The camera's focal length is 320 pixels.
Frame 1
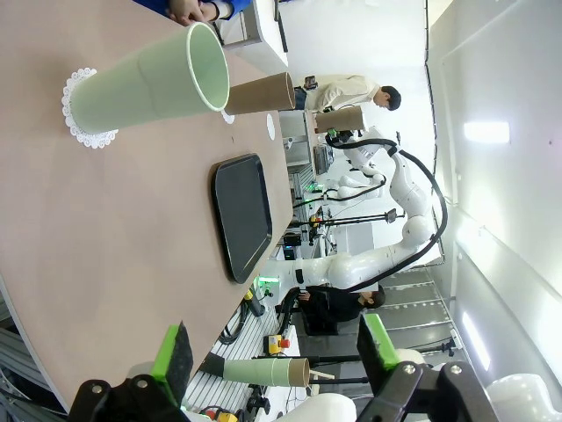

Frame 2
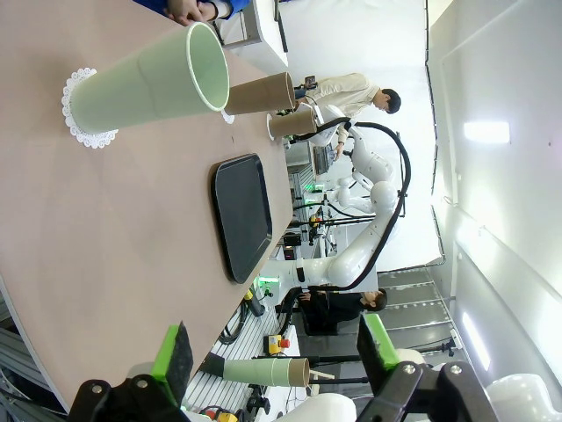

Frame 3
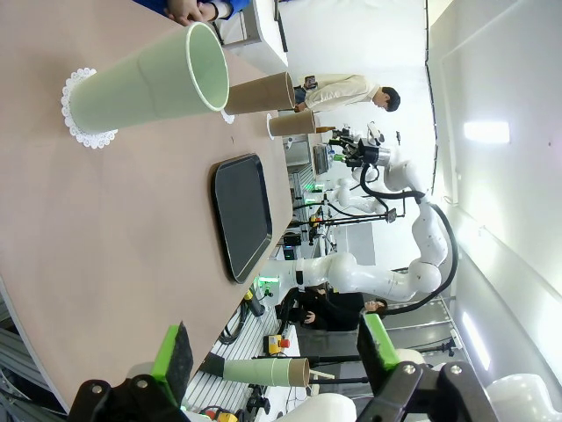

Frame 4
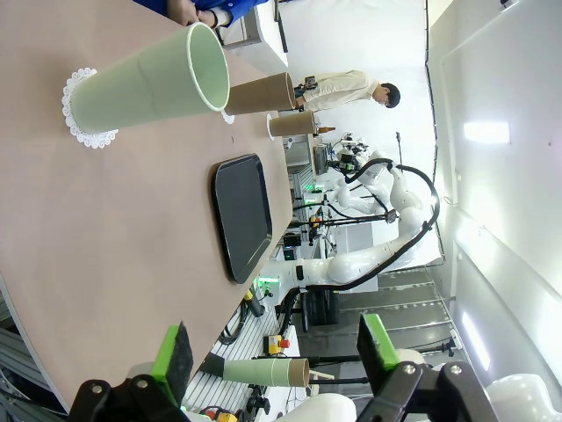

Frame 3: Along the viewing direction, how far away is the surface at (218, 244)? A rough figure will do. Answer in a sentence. Measured from the camera, the surface at (218, 244) is 2 ft away.
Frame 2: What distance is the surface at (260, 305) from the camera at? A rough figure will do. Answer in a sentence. The range from the camera to the surface at (260, 305) is 4 ft.
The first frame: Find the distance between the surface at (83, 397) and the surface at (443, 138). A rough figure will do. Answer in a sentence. The 3D distance between the surface at (83, 397) and the surface at (443, 138) comes to 14 ft.
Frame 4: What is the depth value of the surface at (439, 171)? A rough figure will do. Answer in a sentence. The distance from the camera to the surface at (439, 171) is 12 ft.
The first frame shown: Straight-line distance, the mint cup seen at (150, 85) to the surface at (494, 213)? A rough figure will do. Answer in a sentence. A string stretched from the mint cup seen at (150, 85) to the surface at (494, 213) would measure 11 ft.
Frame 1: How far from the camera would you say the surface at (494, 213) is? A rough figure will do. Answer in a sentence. In camera coordinates, the surface at (494, 213) has a depth of 9 ft.
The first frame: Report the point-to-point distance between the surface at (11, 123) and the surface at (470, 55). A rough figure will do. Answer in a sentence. The estimated distance from the surface at (470, 55) to the surface at (11, 123) is 11 ft.
